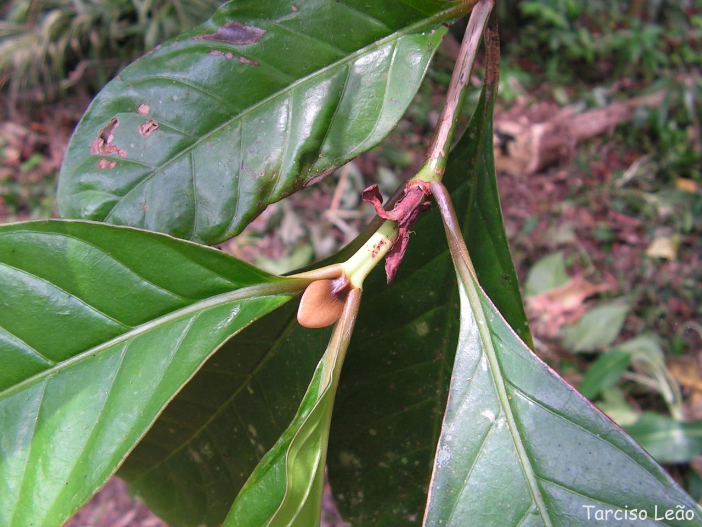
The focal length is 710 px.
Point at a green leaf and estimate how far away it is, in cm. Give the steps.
Position in the image: (596, 328)
Endpoints: (567, 346), (628, 307)
Span in the image = √((628 - 567)² + (346 - 307)²) = 72 px
Actual span ≈ 9.5 cm
Depth = focal length · actual span / span in the image = 710 · 9.5 / 72 = 93.7 cm
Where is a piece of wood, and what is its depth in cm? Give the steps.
Position in the image: (555, 132)
Endpoints: (495, 150), (663, 97)
Span in the image = √((663 - 495)² + (150 - 97)²) = 176 px
Actual span ≈ 30.3 cm
Depth = focal length · actual span / span in the image = 710 · 30.3 / 176 = 122.2 cm
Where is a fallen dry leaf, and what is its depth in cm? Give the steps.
Position in the image: (561, 305)
Endpoints: (531, 324), (611, 281)
Span in the image = √((611 - 531)² + (324 - 281)²) = 91 px
Actual span ≈ 12.6 cm
Depth = focal length · actual span / span in the image = 710 · 12.6 / 91 = 98.3 cm
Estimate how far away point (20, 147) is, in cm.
134.9
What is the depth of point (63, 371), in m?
0.377
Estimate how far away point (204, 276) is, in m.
0.383
